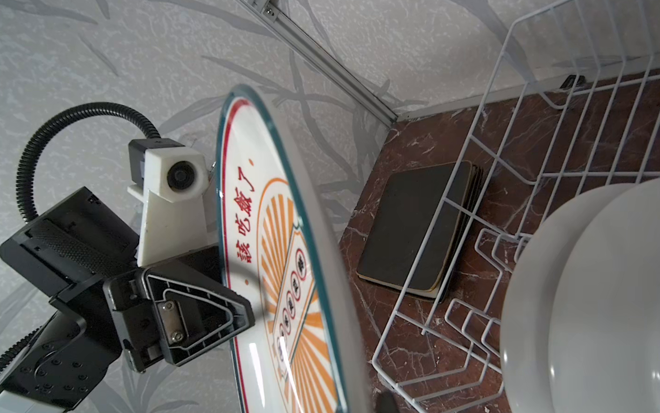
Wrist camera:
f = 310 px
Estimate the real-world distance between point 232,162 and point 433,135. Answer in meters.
0.547

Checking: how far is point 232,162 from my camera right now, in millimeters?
182

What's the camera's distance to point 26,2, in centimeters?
58.5

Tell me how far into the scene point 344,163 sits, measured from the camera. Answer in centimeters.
83.6

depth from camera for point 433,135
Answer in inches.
25.3

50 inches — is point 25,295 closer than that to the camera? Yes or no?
Yes.

